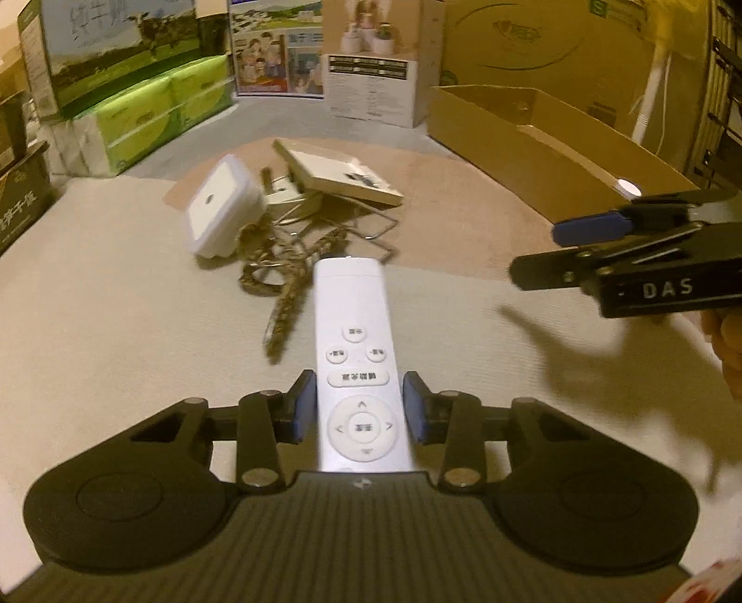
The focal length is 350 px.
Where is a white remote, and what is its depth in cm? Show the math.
Position in the image: (356, 367)
Opposite edges: (316, 365), (396, 363)
Size in the image = √((396 − 316)² + (365 − 363)²) = 80 px
True size ≈ 3.5 cm
Distance from the camera = focal length × true size / size in the image = 350 × 3.5 / 80 = 15.3 cm
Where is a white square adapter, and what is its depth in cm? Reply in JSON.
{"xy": [218, 214], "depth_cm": 20.5}
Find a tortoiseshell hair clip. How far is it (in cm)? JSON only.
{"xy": [283, 297], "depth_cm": 18.9}
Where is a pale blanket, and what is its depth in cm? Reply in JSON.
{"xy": [116, 302], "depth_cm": 20.2}
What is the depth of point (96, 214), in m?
0.28
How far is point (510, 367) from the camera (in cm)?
17.7
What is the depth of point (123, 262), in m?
0.23
